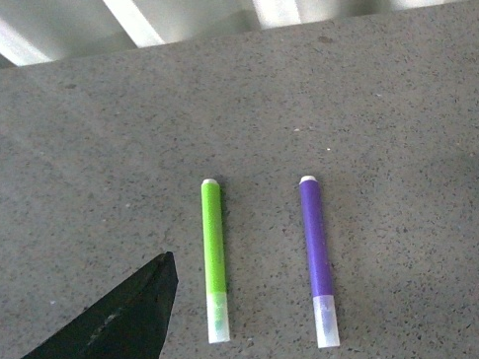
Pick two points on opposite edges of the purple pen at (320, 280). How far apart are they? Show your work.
Real span ~ 13.1 cm
Edge pixels: (307, 176), (329, 346)
Span in the image = sqrt((329 - 307)**2 + (346 - 176)**2) = 171 px
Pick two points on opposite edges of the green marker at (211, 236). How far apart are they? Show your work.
Real span ~ 13.1 cm
Edge pixels: (208, 179), (219, 341)
Span in the image = sqrt((219 - 208)**2 + (341 - 179)**2) = 162 px
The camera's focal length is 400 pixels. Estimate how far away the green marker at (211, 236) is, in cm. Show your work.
Depth = focal length * real span / span in the image = 400 * 13.1 / 162 = 32.3 cm
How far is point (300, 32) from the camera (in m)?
0.413
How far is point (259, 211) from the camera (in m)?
0.333
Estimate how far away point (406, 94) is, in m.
0.360
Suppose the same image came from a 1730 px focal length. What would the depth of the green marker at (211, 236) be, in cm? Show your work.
Depth = focal length * real span / span in the image = 1730 * 13.1 / 162 = 139.9 cm
